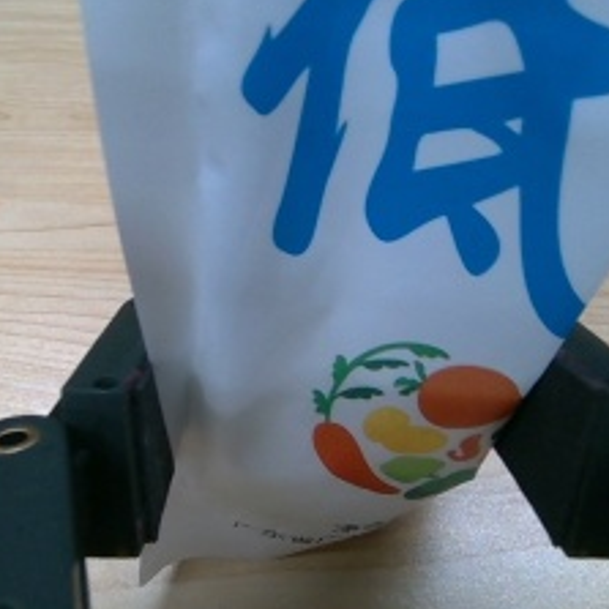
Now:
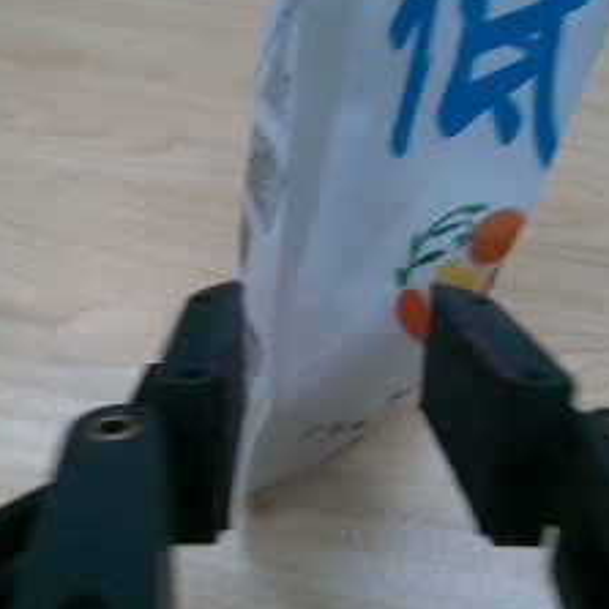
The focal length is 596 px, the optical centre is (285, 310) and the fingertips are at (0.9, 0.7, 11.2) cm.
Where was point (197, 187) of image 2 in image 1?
[22, 253]
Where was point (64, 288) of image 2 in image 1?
out of view
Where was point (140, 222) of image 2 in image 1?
out of view
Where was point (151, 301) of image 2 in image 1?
out of view
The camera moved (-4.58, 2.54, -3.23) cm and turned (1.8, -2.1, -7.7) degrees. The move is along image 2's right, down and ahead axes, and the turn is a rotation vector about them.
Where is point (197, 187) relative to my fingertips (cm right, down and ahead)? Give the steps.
Match in image 1: (22, 253)
Lens distortion: small
Without the rotation = (22, 253) rotated by (-1.8, 2.1, 7.7) degrees = (57, 240)
Parallax in x = 57 - 197 = -140 px
Pixels from centre = 57 - 285 = -228 px
Depth = (focal length · move right - pixels from centre · move ahead) / parallax = (596 · (-4.58) - (-228) · (-3.23)) / (-140) = (-2729.68 - 736.44) / (-140) = -3466.12 / (-140) = 24.8 cm
Right of the camera = (x - centre x) · depth / focal length = (197 - 285) · 24.8 / 596 = -3.7 cm
Down from the camera = (y - centre y) · depth / focal length = (187 - 310) · 24.8 / 596 = -5.1 cm
From the fingertips = (right, down, depth) - fingertips = (-3.7, -5.1, 24.8) - (0.9, 0.7, 11.2) = (-4.6, -5.8, 13.6) cm
If I closed now, would that point be between the fingertips? no
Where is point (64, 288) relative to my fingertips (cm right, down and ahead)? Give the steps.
Match in image 1: out of view, so can't triangulate
Estimated depth ≈ 20.4 cm
Right of the camera = (x - centre x) · depth / focal length = (64 - 285) · 20.4 / 596 = -7.6 cm
Down from the camera = (y - centre y) · depth / focal length = (288 - 310) · 20.4 / 596 = -0.8 cm
From the fingertips = (right, down, depth) - fingertips = (-7.6, -0.8, 20.4) - (0.9, 0.7, 11.2) = (-8.5, -1.5, 9.2) cm
If I closed now, would that point be between the fingertips? no
